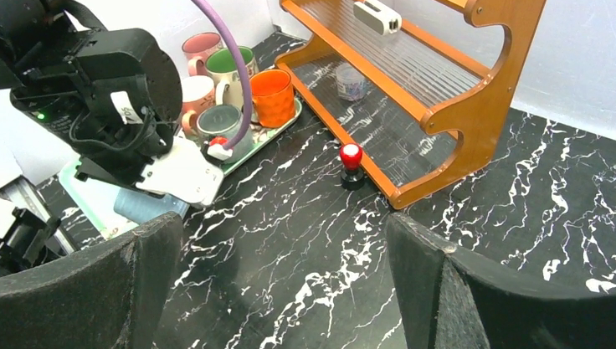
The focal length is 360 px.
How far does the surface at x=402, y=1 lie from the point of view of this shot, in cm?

76.6 cm.

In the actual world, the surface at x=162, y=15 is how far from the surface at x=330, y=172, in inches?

21.4 in.

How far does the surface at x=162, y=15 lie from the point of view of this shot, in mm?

814 mm.

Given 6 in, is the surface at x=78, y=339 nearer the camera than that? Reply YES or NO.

YES.

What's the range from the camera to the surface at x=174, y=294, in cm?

52.3 cm.

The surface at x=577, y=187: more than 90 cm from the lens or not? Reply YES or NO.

NO.

